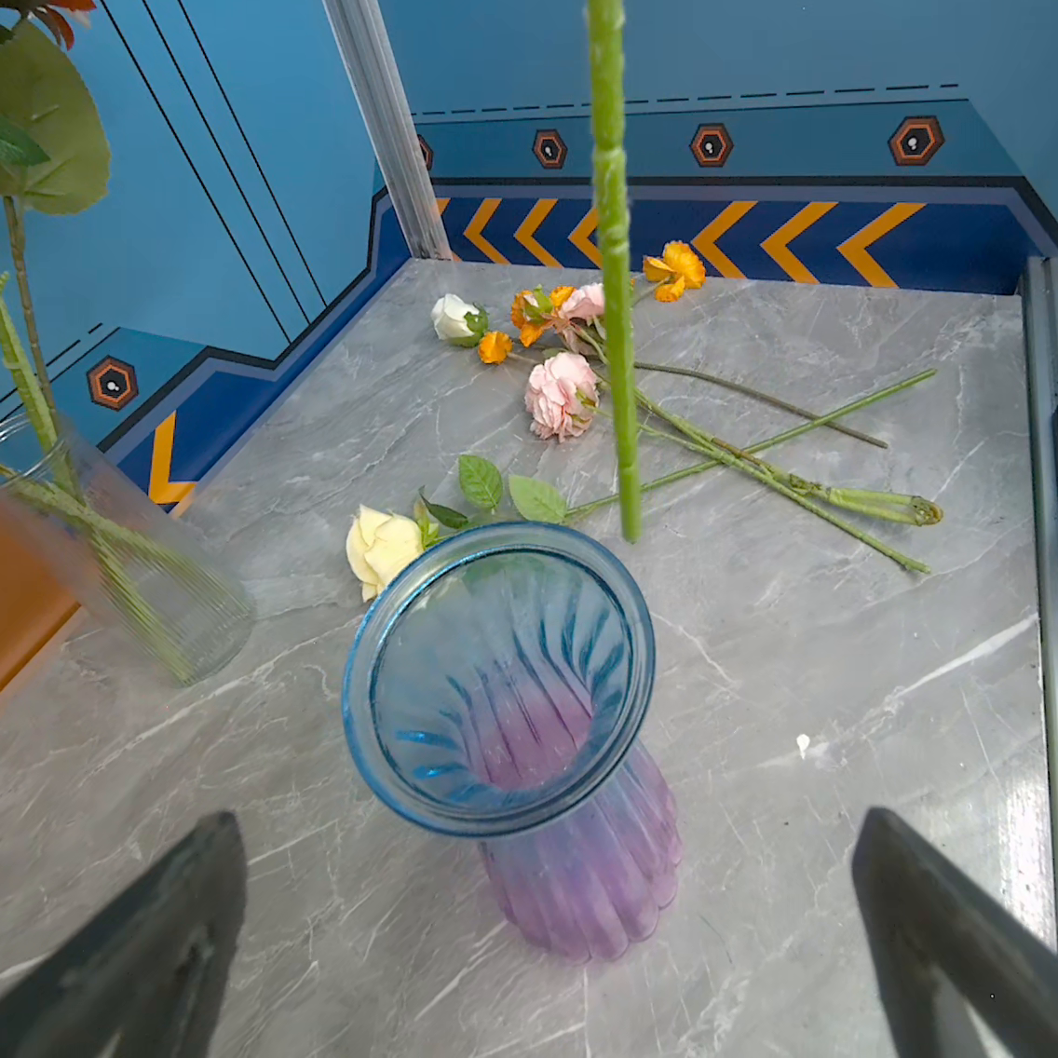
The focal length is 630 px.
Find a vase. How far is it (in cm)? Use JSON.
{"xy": [502, 652], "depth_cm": 24.1}
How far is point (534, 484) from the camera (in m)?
0.512
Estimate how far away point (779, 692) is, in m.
0.397
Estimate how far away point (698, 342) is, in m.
0.637
